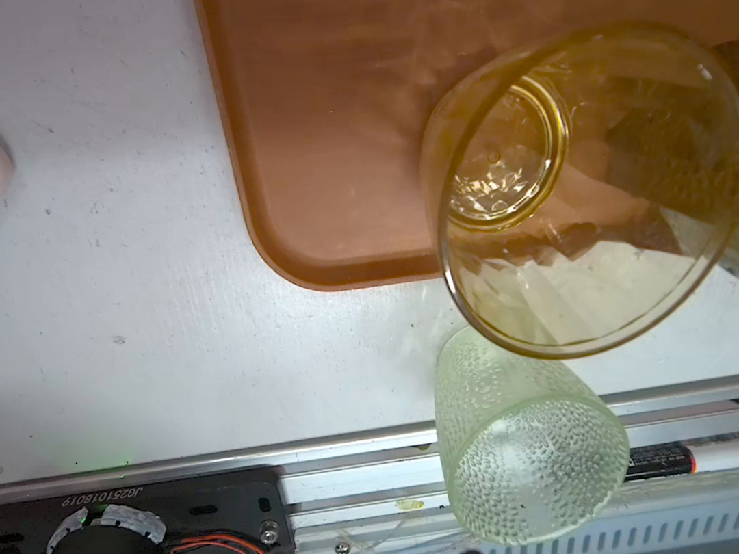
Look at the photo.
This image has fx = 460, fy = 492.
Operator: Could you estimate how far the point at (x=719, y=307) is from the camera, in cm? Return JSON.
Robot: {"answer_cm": 24.7}
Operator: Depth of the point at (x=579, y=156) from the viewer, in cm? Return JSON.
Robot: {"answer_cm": 20.8}
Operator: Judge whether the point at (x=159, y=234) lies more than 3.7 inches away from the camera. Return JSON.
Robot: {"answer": true}
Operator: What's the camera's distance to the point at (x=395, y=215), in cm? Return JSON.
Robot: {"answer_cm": 21.2}
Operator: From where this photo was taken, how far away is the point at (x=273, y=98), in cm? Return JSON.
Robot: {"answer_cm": 19.1}
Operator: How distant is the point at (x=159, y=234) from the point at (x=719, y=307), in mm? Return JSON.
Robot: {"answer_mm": 288}
